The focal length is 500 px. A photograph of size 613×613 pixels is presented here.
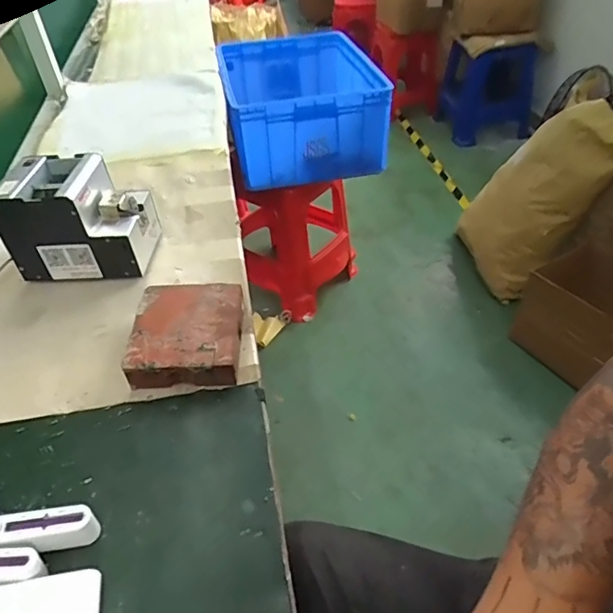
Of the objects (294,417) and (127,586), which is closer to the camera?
(127,586)

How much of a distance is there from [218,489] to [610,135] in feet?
4.347

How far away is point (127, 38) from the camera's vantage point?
1597 millimetres

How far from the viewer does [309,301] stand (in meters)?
1.683

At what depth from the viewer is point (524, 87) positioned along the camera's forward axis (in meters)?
2.227

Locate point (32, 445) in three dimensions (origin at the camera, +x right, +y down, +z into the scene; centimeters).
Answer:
(-30.0, 15.3, 55.4)

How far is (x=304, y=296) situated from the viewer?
1.665m

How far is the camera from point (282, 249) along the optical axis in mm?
1592

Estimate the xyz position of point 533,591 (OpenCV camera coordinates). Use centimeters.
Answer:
(12.6, 15.9, 28.1)

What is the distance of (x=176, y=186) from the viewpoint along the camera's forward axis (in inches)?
36.84

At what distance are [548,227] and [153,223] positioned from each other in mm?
1237

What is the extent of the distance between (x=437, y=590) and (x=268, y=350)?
3.709 feet

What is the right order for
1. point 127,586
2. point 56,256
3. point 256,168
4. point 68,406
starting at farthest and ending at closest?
point 256,168
point 56,256
point 68,406
point 127,586

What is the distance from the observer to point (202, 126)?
1063 millimetres

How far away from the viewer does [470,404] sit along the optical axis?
1.515m

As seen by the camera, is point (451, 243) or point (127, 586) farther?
point (451, 243)

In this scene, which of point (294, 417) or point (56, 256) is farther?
point (294, 417)

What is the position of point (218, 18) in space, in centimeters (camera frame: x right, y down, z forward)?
(-38.1, -125.1, 219.6)

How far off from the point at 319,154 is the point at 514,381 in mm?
862

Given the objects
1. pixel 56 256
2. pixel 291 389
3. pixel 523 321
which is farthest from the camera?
pixel 523 321

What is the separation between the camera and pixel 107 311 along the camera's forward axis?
705 mm

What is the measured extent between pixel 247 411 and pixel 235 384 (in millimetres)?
46

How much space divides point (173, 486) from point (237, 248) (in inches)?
15.38
